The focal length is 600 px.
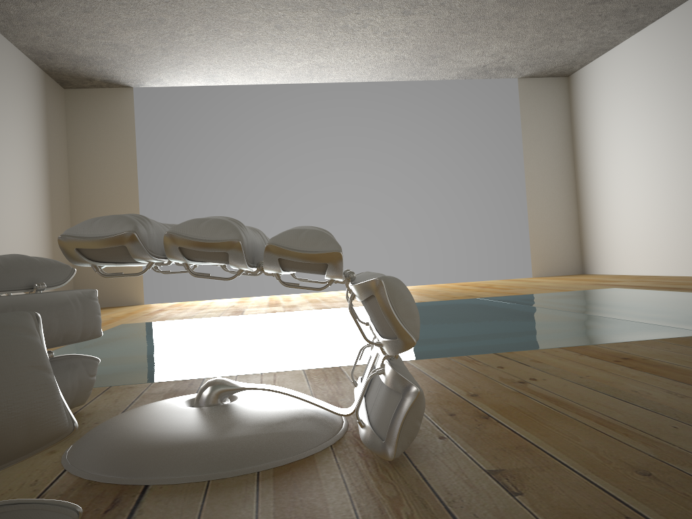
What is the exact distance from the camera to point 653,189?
19.5 ft

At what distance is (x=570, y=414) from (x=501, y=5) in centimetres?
472

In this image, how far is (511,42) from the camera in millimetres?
6096

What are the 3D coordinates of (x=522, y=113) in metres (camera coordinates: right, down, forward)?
(2.16, -1.56, 7.34)

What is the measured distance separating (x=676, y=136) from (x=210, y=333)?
4715mm

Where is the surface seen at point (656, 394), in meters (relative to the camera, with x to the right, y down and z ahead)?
(0.67, 0.33, 1.29)

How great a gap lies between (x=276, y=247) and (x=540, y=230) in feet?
22.4

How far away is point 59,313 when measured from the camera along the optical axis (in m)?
1.34

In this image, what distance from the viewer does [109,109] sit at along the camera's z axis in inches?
264

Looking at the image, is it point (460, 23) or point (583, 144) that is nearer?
point (460, 23)

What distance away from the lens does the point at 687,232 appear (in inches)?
216

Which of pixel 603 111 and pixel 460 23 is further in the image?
pixel 603 111

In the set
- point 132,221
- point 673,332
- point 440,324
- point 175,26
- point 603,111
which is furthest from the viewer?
point 603,111

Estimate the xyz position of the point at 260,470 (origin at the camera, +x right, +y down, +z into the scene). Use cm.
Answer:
(-14, 37, 97)

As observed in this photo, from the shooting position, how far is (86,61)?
587 centimetres

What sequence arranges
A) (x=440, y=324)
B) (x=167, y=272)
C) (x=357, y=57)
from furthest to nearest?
(x=357, y=57) > (x=440, y=324) > (x=167, y=272)

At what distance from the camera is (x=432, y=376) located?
165 centimetres

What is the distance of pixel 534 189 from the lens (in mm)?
7316

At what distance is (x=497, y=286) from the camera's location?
5771 mm

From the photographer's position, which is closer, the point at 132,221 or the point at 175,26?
the point at 132,221

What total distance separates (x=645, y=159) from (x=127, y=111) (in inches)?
219

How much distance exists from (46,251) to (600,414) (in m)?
5.79

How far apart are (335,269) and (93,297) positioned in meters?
0.79
